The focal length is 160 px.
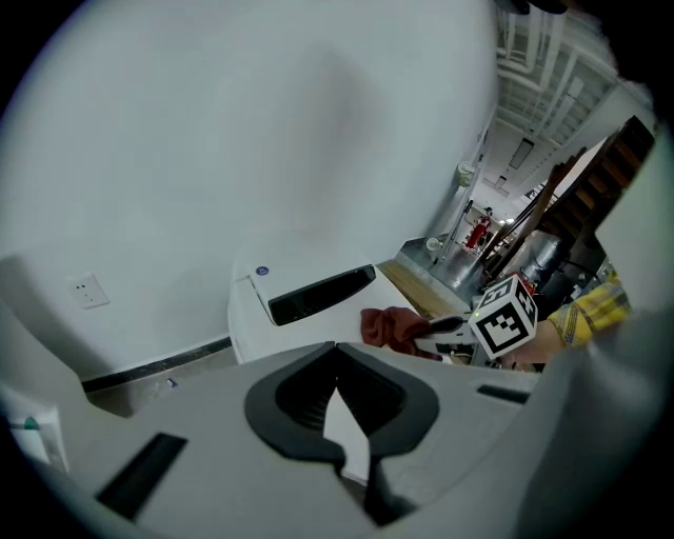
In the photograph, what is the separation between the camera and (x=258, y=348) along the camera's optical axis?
18.5 centimetres

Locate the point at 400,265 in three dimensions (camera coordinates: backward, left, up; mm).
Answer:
(-1283, -545, 12)

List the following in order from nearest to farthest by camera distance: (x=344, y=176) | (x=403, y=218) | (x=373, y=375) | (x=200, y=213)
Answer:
1. (x=373, y=375)
2. (x=200, y=213)
3. (x=344, y=176)
4. (x=403, y=218)

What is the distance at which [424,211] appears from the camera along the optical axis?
3.835 feet

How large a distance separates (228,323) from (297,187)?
49.9cm

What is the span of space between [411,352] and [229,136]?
510mm

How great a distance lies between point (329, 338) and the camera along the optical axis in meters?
0.245

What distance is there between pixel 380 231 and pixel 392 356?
2.722 feet

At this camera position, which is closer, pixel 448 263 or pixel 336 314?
pixel 336 314

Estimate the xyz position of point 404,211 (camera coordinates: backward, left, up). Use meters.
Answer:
(-0.894, -0.420, 0.343)

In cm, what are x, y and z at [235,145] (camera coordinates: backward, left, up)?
(-21.5, 18.1, 21.9)

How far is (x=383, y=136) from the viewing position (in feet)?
1.373

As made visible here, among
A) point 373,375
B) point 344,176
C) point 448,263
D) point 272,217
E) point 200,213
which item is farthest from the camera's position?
point 448,263

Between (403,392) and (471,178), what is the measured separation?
69.70 inches

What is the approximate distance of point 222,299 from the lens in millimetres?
406

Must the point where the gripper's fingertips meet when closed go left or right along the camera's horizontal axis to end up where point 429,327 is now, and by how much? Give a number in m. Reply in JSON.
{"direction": "right", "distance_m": 0.161}

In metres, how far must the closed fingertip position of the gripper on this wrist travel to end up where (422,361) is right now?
0.055

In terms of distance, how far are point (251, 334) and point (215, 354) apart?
21.45 inches

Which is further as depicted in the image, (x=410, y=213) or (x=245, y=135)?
(x=410, y=213)

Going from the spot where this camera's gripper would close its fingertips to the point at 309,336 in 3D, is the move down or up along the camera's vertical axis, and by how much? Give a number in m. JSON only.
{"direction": "down", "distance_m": 0.053}

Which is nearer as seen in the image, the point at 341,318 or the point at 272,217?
the point at 341,318

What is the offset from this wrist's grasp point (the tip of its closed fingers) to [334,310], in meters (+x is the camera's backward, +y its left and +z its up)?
(-0.178, 0.011, -0.026)

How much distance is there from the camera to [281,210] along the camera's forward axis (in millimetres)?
375

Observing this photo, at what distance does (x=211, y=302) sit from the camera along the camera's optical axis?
382 millimetres

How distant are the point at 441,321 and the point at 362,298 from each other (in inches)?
6.57

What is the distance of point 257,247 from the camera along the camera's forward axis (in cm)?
31.2

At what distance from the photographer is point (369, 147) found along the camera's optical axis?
1.371 ft
